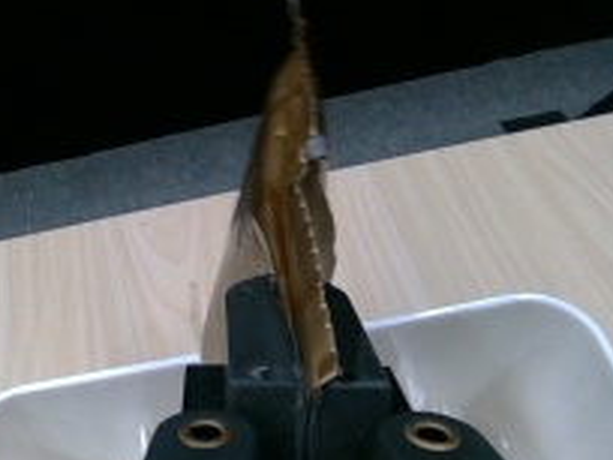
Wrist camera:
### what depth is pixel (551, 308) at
25.4 centimeters

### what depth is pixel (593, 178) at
42.5 centimeters

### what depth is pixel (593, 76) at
143.7 centimeters

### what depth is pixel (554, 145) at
44.3 centimeters

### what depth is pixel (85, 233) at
39.9 centimeters

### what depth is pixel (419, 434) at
7.3 centimeters

